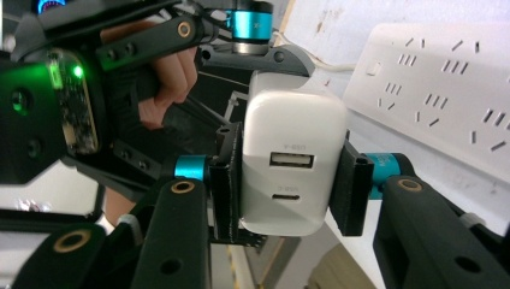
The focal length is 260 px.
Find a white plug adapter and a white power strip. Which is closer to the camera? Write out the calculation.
White plug adapter: pixel (296, 114), depth ≈ 8.2 cm
White power strip: pixel (430, 84), depth ≈ 19.4 cm
Depths: 8.2 < 19.4
Closer: white plug adapter
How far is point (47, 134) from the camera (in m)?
0.12
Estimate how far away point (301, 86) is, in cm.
10.1
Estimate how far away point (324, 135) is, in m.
0.08
